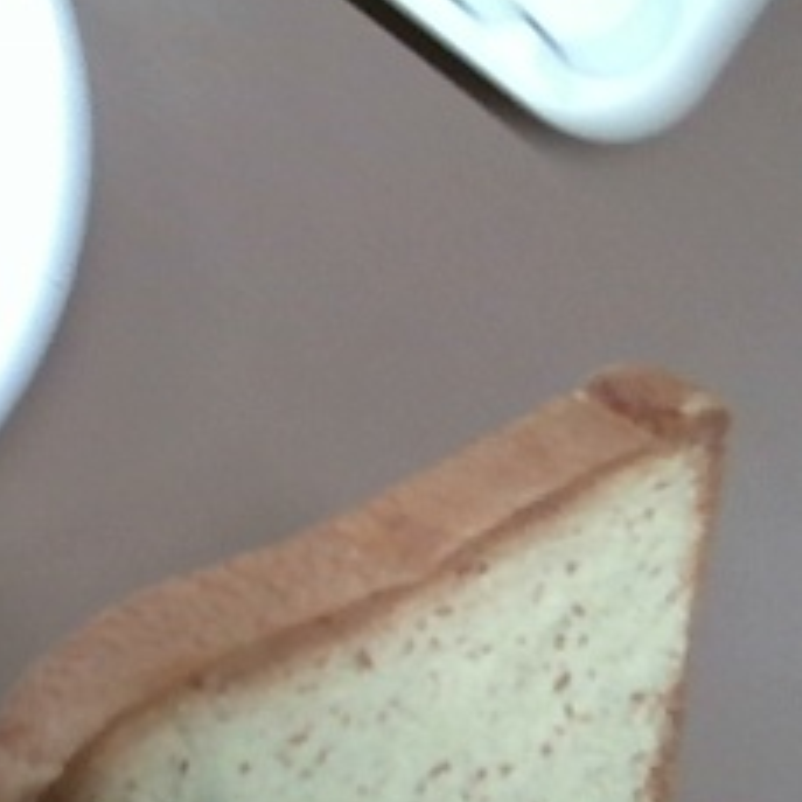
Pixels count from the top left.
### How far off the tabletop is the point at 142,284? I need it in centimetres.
0.0 cm

